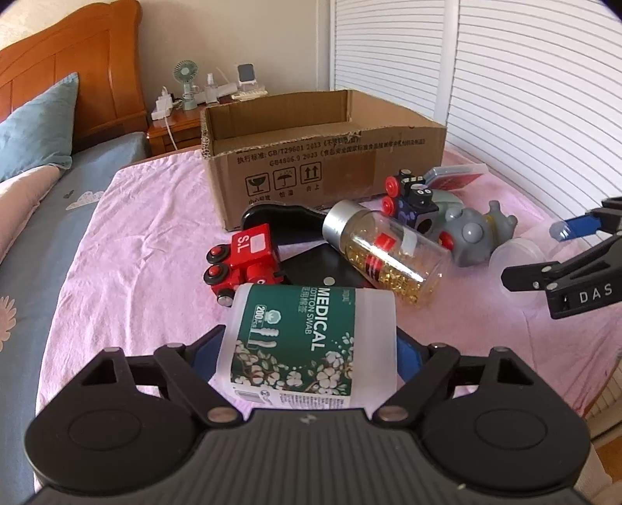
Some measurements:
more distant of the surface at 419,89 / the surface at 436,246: the surface at 419,89
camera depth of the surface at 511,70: 37.4 cm
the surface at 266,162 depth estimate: 22.6 cm
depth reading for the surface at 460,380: 8.3 cm
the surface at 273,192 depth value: 24.7 cm
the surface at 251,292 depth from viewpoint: 14.1 cm
